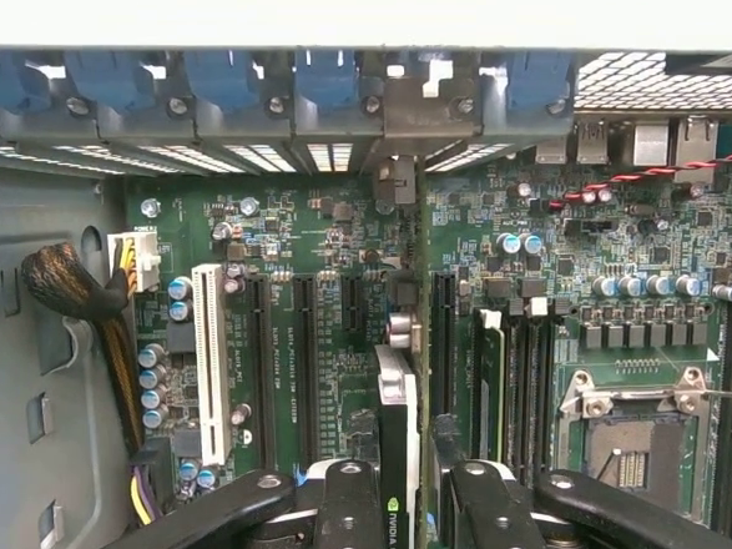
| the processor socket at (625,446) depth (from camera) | 0.232 meters |
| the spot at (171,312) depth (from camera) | 0.209 meters |
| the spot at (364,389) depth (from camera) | 0.225 meters |
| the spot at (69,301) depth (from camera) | 0.147 meters |
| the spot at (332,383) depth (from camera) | 0.224 meters |
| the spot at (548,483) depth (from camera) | 0.097 meters |
